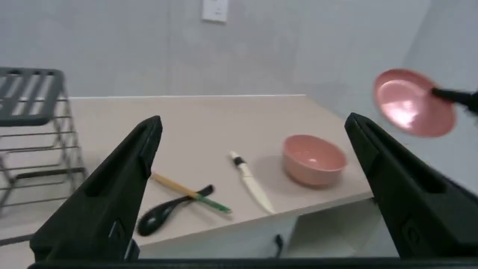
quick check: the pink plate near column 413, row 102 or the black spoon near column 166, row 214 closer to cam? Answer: the black spoon
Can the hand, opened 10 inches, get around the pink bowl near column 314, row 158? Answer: yes
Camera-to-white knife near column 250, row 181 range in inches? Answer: 20.7 inches
